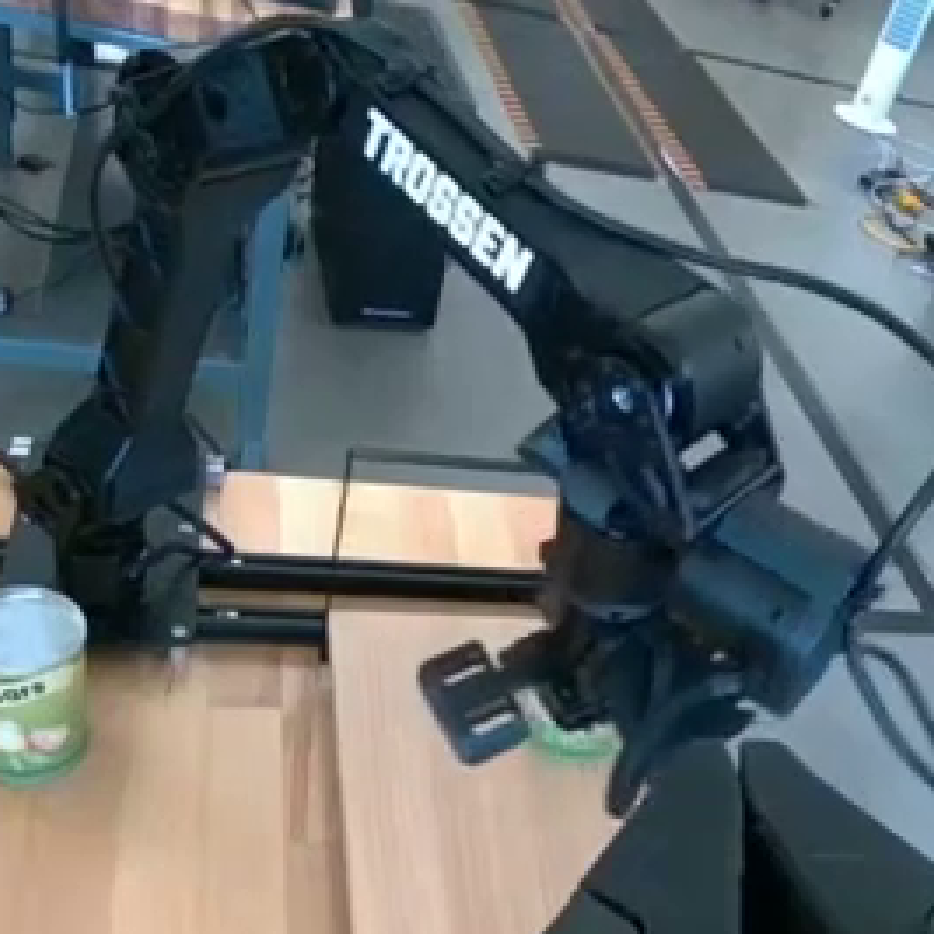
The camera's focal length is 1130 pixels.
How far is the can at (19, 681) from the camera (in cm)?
68.6
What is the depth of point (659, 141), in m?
4.435
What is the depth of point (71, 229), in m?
2.511
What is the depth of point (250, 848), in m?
0.685
